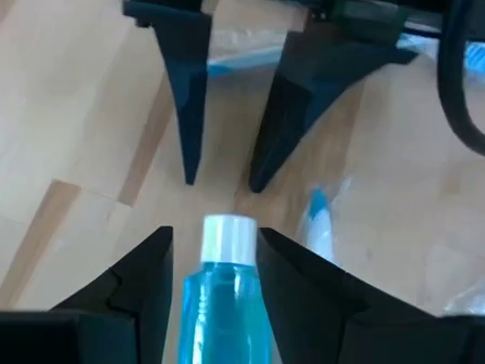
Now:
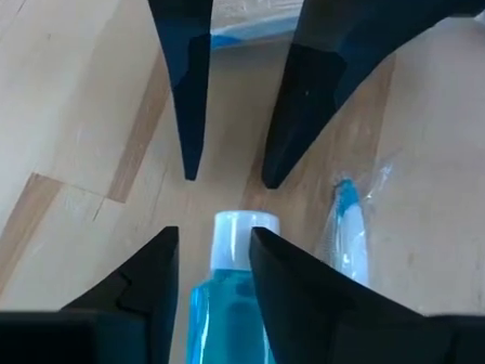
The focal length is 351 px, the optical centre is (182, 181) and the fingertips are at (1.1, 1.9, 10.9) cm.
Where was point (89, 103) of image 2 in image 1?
[103, 119]
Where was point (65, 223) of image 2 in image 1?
[82, 223]
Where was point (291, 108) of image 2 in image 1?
[272, 130]
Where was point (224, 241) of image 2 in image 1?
[212, 240]
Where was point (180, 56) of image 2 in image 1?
[183, 86]
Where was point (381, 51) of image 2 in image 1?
[339, 87]
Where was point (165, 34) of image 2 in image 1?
[171, 67]
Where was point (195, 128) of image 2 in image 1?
[194, 143]
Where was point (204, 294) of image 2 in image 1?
[195, 279]
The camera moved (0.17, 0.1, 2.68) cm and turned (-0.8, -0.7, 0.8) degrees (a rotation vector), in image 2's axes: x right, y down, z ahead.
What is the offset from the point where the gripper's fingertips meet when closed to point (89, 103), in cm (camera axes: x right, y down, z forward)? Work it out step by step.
Same point in image 1: (103, 119)
Lens distortion: small
Corrected for the turn = (103, 119) rotated by (0.8, 0.7, -0.8) degrees = (106, 115)
Parallax in x = 106 - 89 = 17 px
Pixels from centre = 106 - 182 = -76 px
Depth = (focal length * move right - pixels from centre * move ahead) / parallax = (351 * 0.17 - (-76) * 2.68) / 17 = (59.67 - (-203.68)) / 17 = 263.35 / 17 = 15.5 cm
Right of the camera = (x - centre x) * depth / focal length = (89 - 182) * 15.5 / 351 = -4.1 cm
Down from the camera = (y - centre y) * depth / focal length = (103 - 181) * 15.5 / 351 = -3.4 cm
From the fingertips = (right, down, depth) - fingertips = (-4.1, -3.4, 15.5) - (1.1, 1.9, 10.9) = (-5.2, -5.3, 4.6) cm
Is that point where the fingertips would close? no
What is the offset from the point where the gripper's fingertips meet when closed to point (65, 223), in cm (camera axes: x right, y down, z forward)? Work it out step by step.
Same point in image 1: (82, 223)
Lens distortion: small
Corrected for the turn = (82, 223) rotated by (0.8, 0.7, -0.8) degrees = (87, 219)
Parallax in x = 87 - 65 = 22 px
Pixels from centre = 87 - 182 = -95 px
Depth = (focal length * move right - pixels from centre * move ahead) / parallax = (351 * 0.17 - (-95) * 2.68) / 22 = (59.67 - (-254.6)) / 22 = 314.27 / 22 = 14.3 cm
Right of the camera = (x - centre x) * depth / focal length = (65 - 182) * 14.3 / 351 = -4.8 cm
Down from the camera = (y - centre y) * depth / focal length = (223 - 181) * 14.3 / 351 = 1.7 cm
From the fingertips = (right, down, depth) - fingertips = (-4.8, 1.7, 14.3) - (1.1, 1.9, 10.9) = (-5.9, -0.2, 3.4) cm
Is that point where the fingertips would close? no
